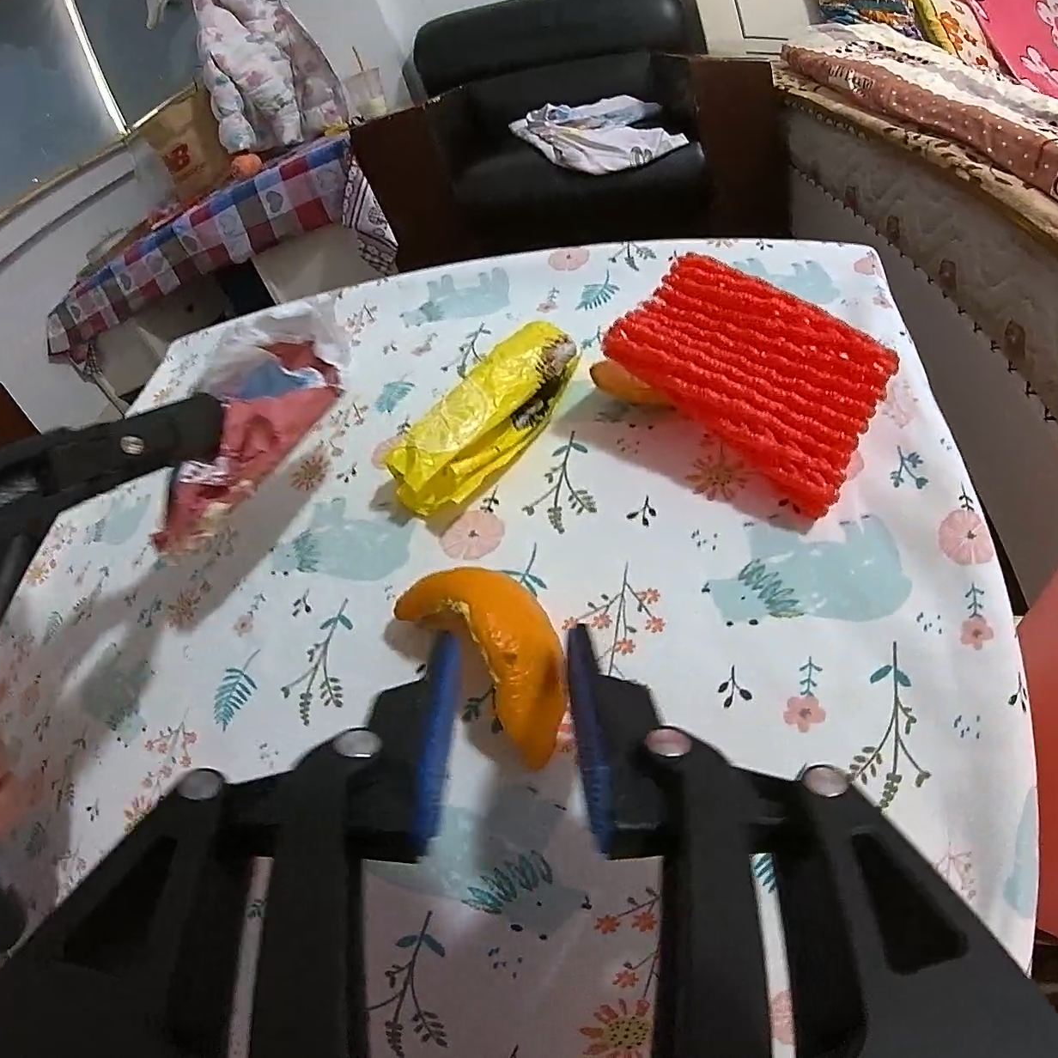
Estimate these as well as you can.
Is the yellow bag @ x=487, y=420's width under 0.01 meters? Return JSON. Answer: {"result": false}
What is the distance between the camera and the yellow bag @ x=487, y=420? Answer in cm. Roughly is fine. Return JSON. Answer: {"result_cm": 19}
